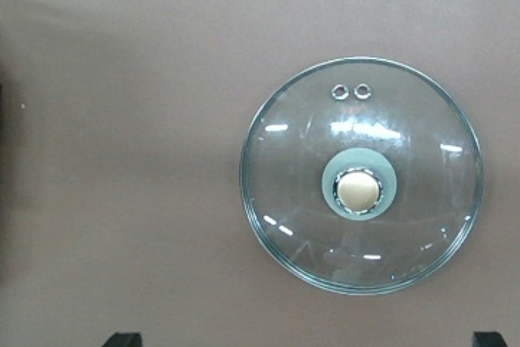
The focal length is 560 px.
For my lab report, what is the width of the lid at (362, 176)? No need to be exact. 9 inches.
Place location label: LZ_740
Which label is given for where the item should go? LZ_740
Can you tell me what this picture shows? A round, clear glass lid with a knob in the middle rests on a plain brownish surface.
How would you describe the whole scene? A transparent round lid lies on a plain brownish-grey surface, right of the middle of the view. It has a central knob with a pale green disc around it, two small metal rings near its upper edge, and bright light reflections on the glass. Two dark tips poke in at the bottom edge, and the rest of the surface is mostly bare.
